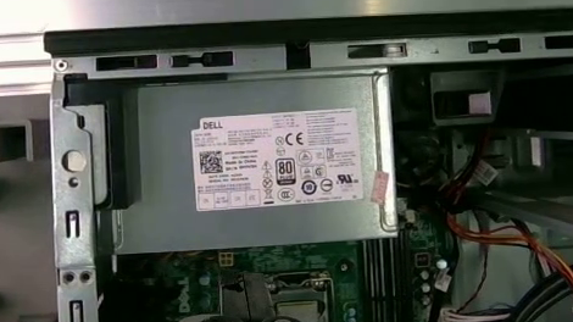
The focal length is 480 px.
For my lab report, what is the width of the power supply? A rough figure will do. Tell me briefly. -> Around 0.08 metres, I'd say.
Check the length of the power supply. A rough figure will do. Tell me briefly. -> Maybe 0.12 metres.
